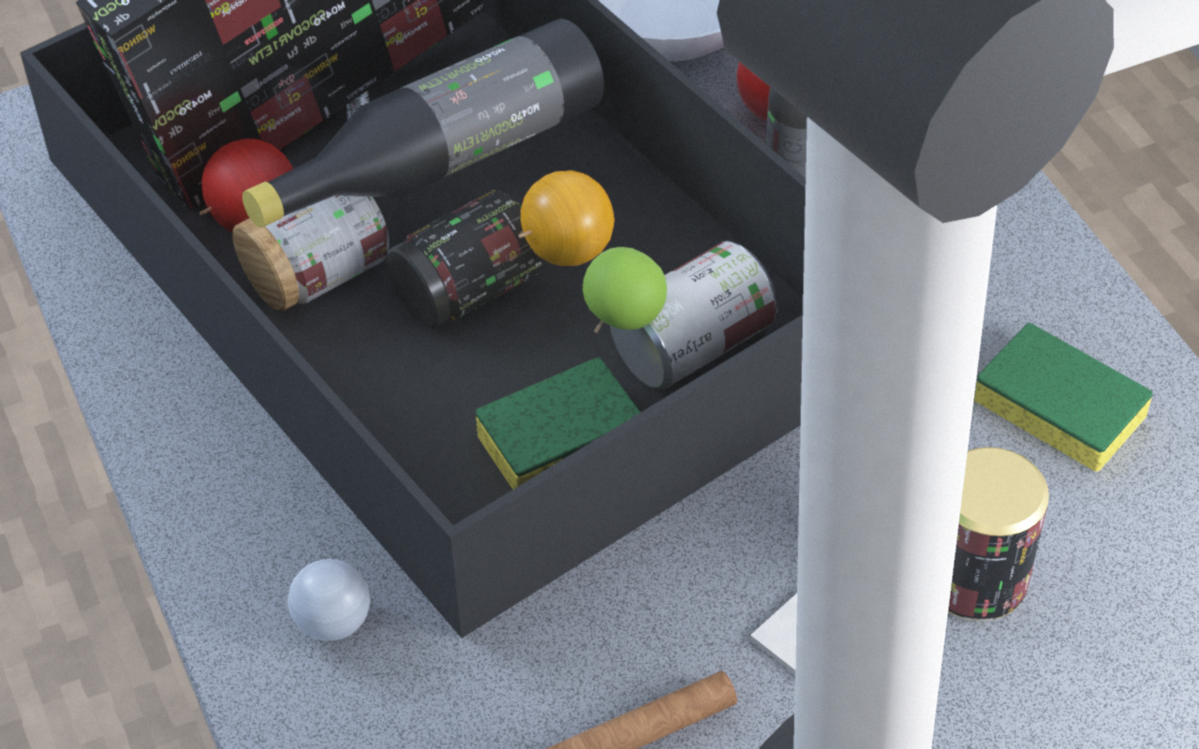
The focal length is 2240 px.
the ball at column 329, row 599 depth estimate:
1.53 meters.
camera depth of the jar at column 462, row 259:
1.70 meters.
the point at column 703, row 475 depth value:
1.64 meters.
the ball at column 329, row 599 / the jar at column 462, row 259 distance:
0.31 meters.
